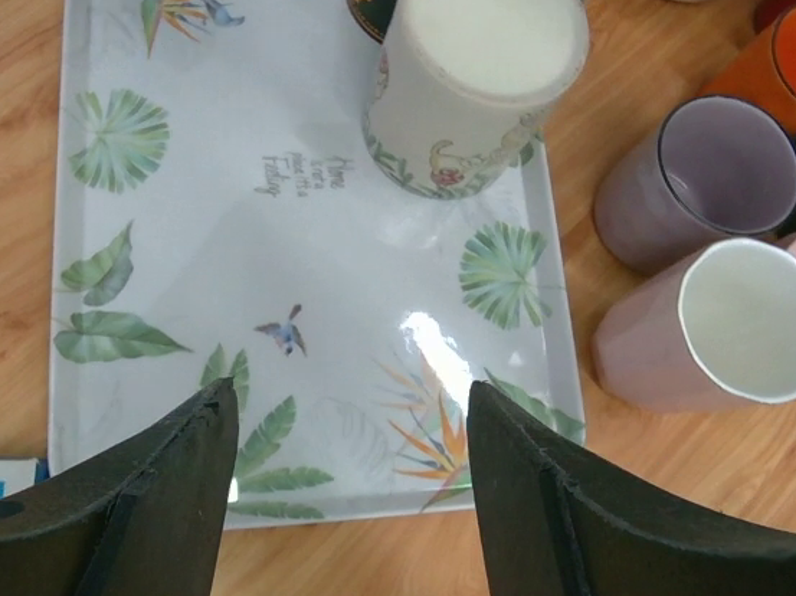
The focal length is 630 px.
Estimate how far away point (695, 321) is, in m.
0.36
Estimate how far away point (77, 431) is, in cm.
35.0
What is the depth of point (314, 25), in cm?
42.8
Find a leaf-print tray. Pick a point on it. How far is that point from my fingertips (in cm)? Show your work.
Where the fingertips would meet: at (350, 394), depth ≈ 14.9 cm
Leaf-print tray: at (254, 265), depth ≈ 38.3 cm
Ahead = object depth - fingertip depth = 38.3 - 14.9 = 23.4 cm
Right of the fingertips ≈ -6.2 cm
Down from the fingertips ≈ -5.1 cm
Distance = √(ahead² + right² + down²) = √(23.4² + (-6.2)² + (-5.1)²) = 24.7 cm
